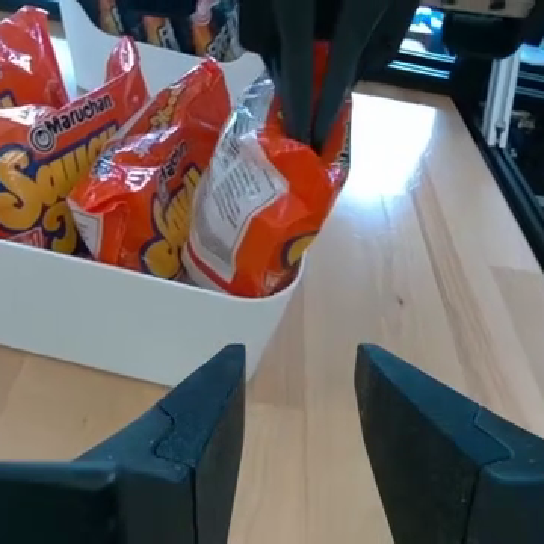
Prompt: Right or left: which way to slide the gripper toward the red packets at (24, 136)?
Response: left

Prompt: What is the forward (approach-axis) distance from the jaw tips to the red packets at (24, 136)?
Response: about 11.5 centimeters

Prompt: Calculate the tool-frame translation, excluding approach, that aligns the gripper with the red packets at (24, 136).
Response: left 10.7 centimeters, up 4.1 centimeters

